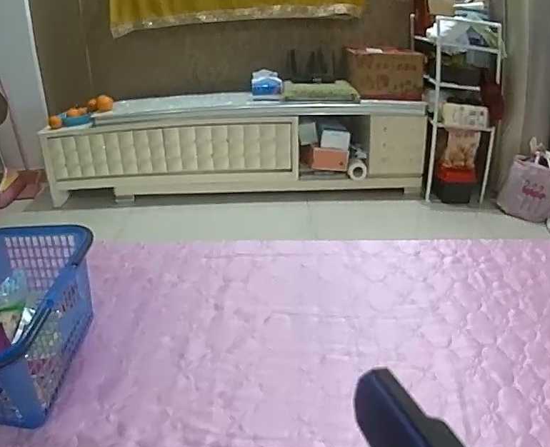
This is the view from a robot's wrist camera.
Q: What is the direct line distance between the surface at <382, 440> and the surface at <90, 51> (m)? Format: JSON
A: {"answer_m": 2.228}
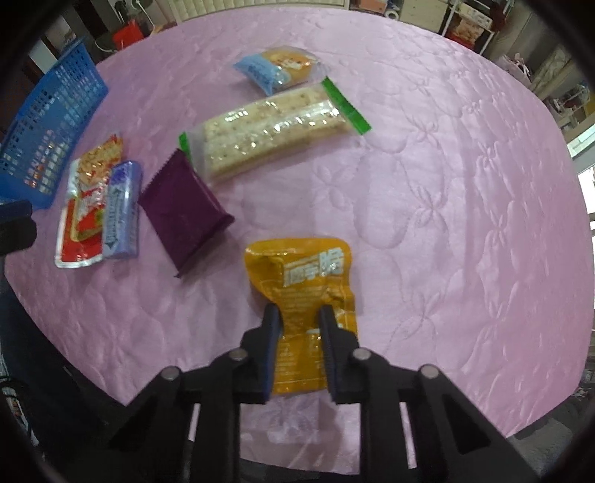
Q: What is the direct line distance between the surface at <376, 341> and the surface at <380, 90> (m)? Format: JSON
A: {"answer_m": 0.209}
